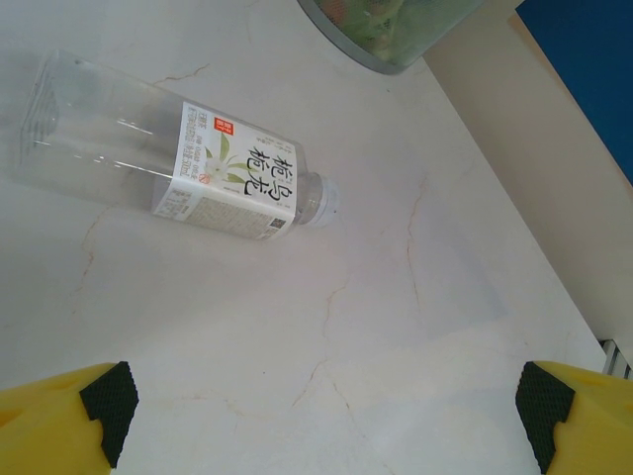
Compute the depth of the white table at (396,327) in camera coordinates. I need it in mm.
328mm from the camera.

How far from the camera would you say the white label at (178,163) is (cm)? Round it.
21cm from the camera.

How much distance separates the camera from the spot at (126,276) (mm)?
Looks like 220mm.

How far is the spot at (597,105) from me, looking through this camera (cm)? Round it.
I'd say 51cm.

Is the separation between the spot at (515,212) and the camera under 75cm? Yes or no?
Yes.

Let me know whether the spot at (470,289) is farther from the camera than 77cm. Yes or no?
No.

